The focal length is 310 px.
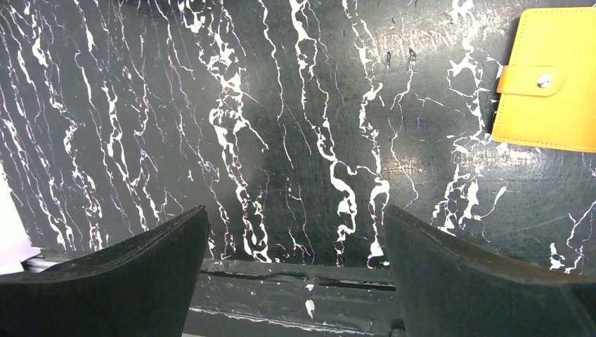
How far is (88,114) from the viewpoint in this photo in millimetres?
478

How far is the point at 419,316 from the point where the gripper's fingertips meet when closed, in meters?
0.070

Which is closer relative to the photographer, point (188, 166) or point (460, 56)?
point (460, 56)

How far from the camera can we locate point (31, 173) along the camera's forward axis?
586 millimetres

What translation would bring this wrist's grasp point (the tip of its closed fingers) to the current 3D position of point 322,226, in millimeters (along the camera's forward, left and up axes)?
(222, -31, -48)

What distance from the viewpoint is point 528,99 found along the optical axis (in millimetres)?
245

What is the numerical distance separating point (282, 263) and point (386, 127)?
0.227 metres

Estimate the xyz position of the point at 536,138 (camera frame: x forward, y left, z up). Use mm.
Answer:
(251, -198, 28)

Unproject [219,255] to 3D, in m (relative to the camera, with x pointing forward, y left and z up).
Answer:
(0.452, 0.117, -0.125)

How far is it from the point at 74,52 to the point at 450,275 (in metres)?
0.568

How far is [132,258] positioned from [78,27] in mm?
503

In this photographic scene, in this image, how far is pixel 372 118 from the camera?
1.030 ft

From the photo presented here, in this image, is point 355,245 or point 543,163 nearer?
point 543,163

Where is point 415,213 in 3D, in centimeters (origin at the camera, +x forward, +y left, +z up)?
(32.4, -12.4, -4.4)

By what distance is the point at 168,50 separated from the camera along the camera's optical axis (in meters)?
0.387

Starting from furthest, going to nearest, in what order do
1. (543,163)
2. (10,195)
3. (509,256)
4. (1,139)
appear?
(10,195) → (1,139) → (509,256) → (543,163)

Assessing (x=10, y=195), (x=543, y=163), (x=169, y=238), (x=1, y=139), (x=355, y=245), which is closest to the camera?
(x=169, y=238)

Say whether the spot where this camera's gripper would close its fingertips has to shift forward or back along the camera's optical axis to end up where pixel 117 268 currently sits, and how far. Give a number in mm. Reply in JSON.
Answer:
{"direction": "back", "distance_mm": 75}

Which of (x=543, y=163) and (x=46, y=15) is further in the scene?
(x=46, y=15)

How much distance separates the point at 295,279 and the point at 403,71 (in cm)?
28.9

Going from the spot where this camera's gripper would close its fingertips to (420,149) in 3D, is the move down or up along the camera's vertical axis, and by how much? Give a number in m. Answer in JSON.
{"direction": "up", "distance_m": 0.041}

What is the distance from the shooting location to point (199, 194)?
0.433 meters

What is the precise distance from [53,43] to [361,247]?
547 mm

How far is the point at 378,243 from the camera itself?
1.146ft

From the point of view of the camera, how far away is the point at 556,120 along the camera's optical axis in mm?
242

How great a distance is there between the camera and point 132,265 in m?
0.081

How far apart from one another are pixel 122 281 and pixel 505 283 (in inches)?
3.47
